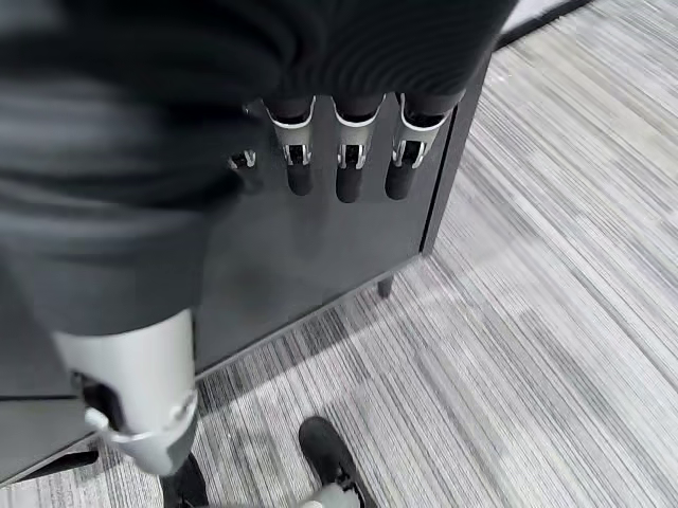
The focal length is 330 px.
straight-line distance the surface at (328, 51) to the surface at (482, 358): 66 centimetres.
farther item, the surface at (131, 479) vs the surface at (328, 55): The surface at (131, 479).
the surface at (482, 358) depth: 62 centimetres.
